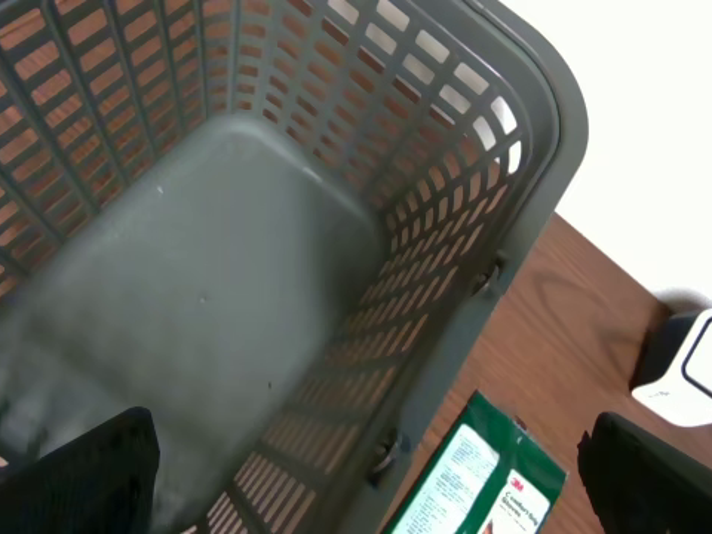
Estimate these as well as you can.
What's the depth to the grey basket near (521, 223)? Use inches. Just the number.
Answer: 9.7
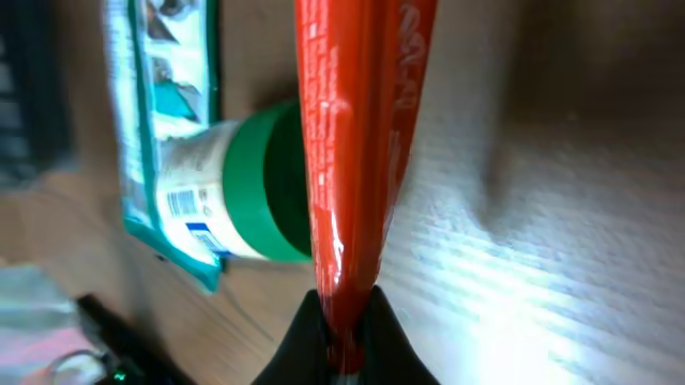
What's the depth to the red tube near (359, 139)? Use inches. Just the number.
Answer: 2.6
